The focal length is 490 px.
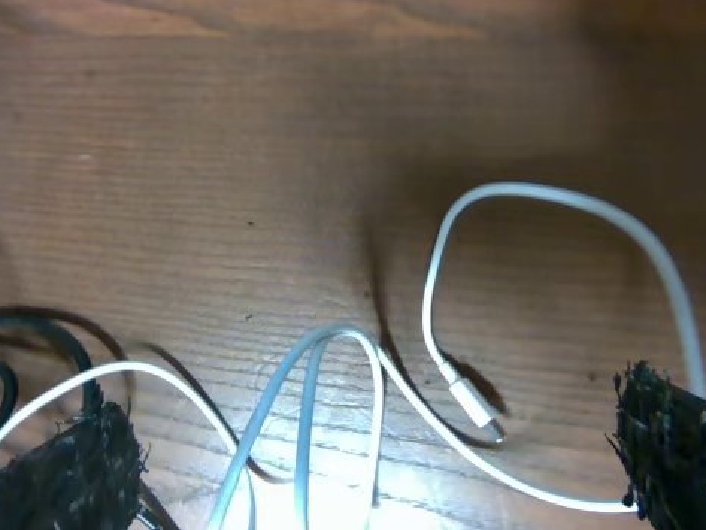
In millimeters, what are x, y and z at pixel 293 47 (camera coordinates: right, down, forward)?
(-23, -85, 189)

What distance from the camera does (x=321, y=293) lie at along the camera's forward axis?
0.604ft

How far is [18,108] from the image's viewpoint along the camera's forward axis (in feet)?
0.684

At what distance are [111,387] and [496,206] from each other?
16.8cm

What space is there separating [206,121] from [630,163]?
159 mm

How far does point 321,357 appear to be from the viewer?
0.184 meters

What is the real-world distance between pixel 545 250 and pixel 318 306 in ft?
0.280

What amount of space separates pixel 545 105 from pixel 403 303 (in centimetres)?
8.8

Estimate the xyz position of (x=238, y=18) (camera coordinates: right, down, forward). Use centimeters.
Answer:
(-4.6, -9.8, 19.3)

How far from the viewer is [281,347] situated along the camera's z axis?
18.6 cm

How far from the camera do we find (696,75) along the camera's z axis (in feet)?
0.538

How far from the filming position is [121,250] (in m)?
0.199

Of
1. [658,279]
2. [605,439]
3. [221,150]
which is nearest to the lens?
[605,439]

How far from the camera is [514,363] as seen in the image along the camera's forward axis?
0.172 m

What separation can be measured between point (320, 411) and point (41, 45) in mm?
194

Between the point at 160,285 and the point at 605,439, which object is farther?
the point at 160,285

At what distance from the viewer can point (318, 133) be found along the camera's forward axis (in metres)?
0.186

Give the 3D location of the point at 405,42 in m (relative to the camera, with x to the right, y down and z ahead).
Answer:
(0.020, -0.084, 0.181)

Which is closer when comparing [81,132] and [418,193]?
[418,193]

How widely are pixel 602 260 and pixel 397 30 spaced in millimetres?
113

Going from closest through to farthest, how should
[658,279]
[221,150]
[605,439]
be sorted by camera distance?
[605,439]
[658,279]
[221,150]

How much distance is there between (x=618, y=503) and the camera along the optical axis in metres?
0.083
